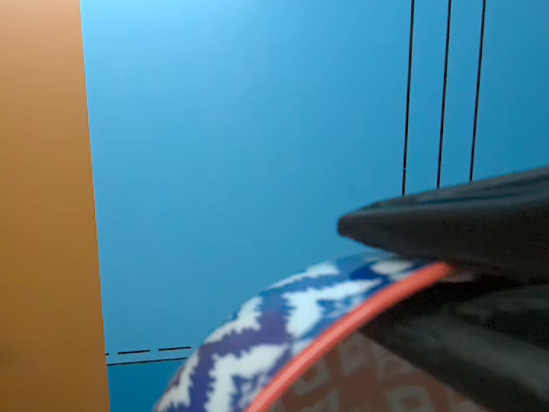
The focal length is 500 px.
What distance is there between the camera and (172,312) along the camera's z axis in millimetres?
517

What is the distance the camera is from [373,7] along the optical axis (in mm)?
551

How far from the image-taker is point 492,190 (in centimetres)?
7.8

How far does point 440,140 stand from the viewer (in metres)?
0.589

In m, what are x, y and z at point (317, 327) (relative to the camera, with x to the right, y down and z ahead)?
(0.005, 0.016, 0.073)

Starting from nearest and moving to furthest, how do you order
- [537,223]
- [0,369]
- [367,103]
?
[537,223], [0,369], [367,103]

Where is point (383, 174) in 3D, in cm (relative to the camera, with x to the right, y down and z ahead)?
(10.3, -2.7, 57.4)

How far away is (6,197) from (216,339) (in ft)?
1.466

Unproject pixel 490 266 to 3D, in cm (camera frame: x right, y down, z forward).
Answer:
(2.5, 0.8, 7.2)

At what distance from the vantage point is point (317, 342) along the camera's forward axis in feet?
0.229

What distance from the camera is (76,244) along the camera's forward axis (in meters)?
0.477

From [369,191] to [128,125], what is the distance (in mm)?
258

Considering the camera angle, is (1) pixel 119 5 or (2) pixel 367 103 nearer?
(1) pixel 119 5

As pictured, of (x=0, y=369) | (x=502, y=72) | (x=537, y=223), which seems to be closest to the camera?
(x=537, y=223)

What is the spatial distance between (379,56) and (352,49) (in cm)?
2.8

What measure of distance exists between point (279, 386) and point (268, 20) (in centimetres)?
48.9

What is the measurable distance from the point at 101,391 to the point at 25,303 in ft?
0.400

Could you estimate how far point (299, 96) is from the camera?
53.6 cm

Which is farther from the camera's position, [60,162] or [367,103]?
[367,103]

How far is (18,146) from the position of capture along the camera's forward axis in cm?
45.0

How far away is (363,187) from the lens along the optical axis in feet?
1.866

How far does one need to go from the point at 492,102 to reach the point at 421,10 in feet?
0.380

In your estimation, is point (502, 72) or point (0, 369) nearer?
point (0, 369)
